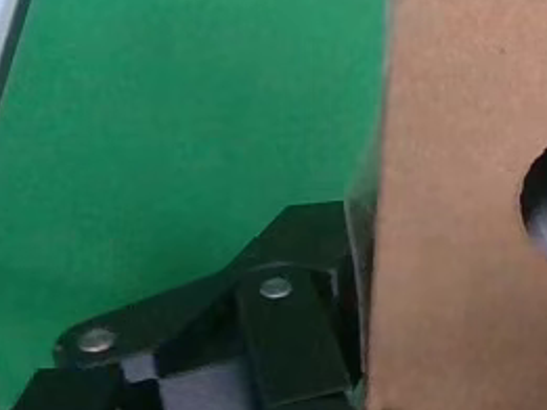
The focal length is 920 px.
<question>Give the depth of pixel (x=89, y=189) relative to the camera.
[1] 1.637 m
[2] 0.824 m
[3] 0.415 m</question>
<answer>3</answer>
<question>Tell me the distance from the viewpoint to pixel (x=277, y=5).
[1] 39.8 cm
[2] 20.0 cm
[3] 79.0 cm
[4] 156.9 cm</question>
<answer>1</answer>
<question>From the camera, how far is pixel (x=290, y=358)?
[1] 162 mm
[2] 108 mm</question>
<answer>2</answer>
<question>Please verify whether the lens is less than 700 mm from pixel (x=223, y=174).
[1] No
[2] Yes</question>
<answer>2</answer>
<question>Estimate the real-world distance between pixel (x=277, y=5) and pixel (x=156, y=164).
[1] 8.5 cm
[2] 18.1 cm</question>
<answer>1</answer>
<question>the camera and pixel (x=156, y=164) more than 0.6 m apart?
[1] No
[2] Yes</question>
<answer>1</answer>
